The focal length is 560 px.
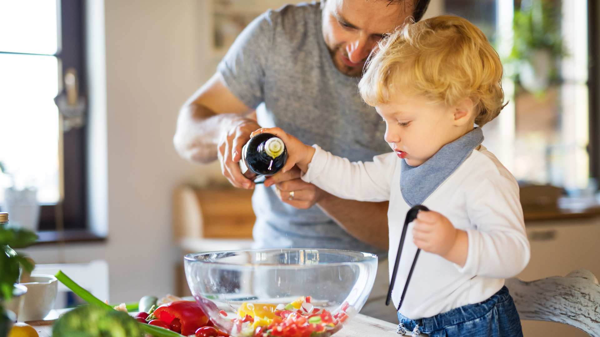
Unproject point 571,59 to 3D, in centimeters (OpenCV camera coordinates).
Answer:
(192, -77, 397)

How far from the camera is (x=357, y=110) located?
1340mm

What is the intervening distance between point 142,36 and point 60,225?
0.94m

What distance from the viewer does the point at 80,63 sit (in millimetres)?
2688

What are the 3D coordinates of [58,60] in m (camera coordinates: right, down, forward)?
(-1.13, -0.51, 2.64)

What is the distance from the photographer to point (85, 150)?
2738 mm

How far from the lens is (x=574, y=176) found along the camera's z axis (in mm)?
4000

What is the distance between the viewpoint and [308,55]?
53.3 inches

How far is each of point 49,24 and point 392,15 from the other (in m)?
2.09

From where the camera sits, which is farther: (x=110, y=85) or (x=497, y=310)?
(x=110, y=85)

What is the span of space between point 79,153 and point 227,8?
1009 millimetres

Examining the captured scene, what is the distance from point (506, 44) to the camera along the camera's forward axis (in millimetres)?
3609

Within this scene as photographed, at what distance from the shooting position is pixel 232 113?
1.31 meters

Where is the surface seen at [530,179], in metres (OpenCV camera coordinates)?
(1.51, 0.07, 3.69)

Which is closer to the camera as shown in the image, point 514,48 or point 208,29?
point 208,29

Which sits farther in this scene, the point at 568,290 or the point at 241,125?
the point at 241,125

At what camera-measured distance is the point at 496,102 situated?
2.76 ft

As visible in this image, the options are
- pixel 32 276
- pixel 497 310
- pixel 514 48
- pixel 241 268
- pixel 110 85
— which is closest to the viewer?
pixel 241 268

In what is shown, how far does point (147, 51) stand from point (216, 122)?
1.52m

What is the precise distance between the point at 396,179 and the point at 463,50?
231 millimetres

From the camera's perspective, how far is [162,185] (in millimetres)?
2674

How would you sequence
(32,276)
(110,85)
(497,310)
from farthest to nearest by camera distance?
(110,85) → (32,276) → (497,310)

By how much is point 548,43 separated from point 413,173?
3146 millimetres
